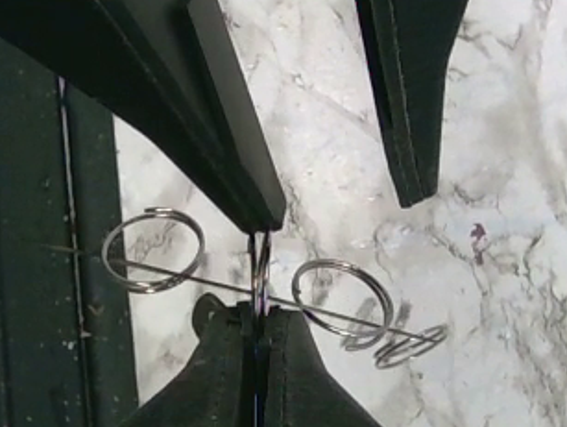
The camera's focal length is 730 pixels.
- Tell me the distance from the viewpoint to the spot at column 24, row 241. A rough figure will do.
- Roughly 43 cm
- How far is the spot at column 468, row 19 from the spot at column 536, row 239? A rough figure will do.
- Roughly 14 cm
- the spot at column 468, row 19 further than 80 cm from cam
- No
- Between the spot at column 137, row 34 and the spot at column 109, row 174, which is nearer the lens?
- The spot at column 137, row 34
- Kindly provide the distance between the spot at column 109, row 174 and the spot at column 137, row 34. A rough figure will do.
- Roughly 36 cm
- How far back from the lens is the spot at column 536, row 239? A rough figure will do.
- Roughly 43 cm
